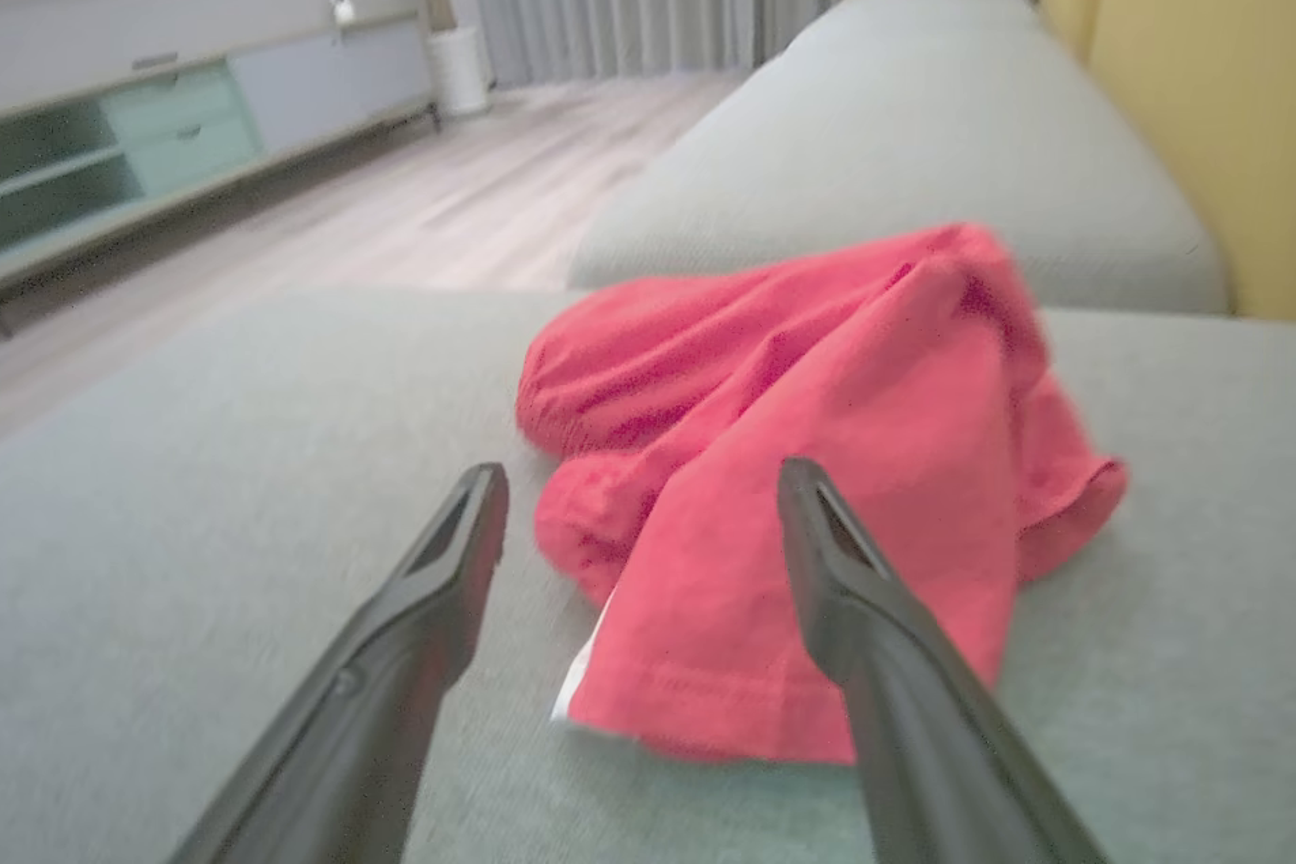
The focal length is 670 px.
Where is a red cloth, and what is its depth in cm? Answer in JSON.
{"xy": [853, 358], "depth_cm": 17.8}
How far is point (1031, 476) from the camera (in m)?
0.201
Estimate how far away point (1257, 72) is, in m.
0.507
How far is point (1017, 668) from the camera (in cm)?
18.2
